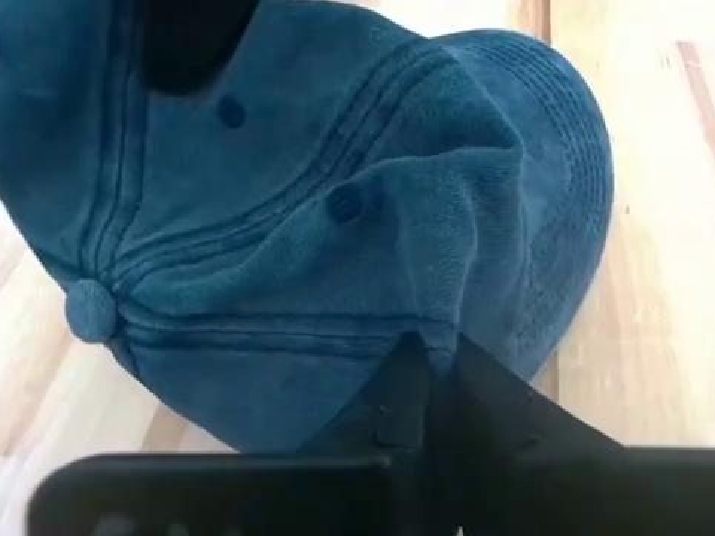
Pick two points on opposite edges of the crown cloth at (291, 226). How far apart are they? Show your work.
Actual size ≈ 16.1 cm
Endpoints: (18, 226), (605, 226)
Apparent size = 605 − 18 = 587 px
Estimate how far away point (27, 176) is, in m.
0.13
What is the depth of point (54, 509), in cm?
3.6
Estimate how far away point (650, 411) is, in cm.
15.7
